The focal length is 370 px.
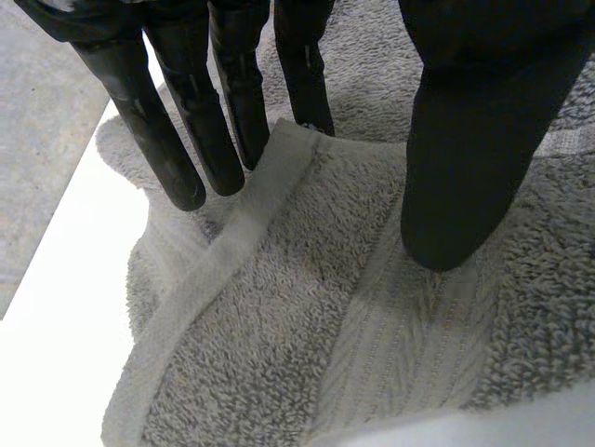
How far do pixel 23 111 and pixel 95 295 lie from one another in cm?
34.0

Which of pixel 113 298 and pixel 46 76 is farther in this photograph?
pixel 46 76

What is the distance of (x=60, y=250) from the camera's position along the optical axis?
44.6 centimetres

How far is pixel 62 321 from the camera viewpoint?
35.4cm

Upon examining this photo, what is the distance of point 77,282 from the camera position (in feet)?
1.203

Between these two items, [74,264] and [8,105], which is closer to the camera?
[74,264]

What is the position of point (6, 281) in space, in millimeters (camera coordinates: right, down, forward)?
(-412, 78, 511)

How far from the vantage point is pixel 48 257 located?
472mm

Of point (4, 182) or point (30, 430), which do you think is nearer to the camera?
point (30, 430)

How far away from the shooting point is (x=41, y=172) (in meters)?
0.519

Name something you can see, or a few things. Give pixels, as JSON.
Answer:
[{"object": "towel", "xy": [297, 327]}]

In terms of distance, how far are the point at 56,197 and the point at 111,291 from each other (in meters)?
0.322

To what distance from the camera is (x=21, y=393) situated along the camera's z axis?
1.172 ft

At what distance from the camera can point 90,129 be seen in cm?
55.4

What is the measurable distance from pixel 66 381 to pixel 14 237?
316mm

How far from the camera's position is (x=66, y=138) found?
535mm

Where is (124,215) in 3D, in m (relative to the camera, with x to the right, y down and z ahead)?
(-0.167, -0.011, 0.348)

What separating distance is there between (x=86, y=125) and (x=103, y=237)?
278 mm
